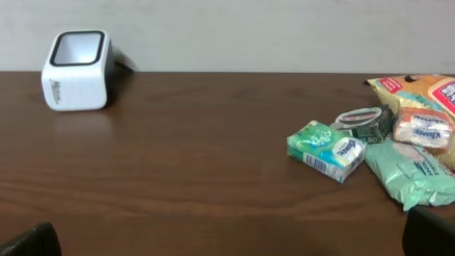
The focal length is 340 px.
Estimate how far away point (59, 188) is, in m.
0.35
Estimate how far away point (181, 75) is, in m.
0.60
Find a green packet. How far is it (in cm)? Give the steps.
Pixel: (322, 146)
Opposite edges: (296, 132), (357, 165)
Size in pixels = √((357 − 296)² + (165 − 132)²) = 69 px
Physical size ≈ 7.6 cm
Depth = focal length × physical size / size in pixels = 340 × 7.6 / 69 = 37.4 cm
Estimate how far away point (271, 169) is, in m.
0.38
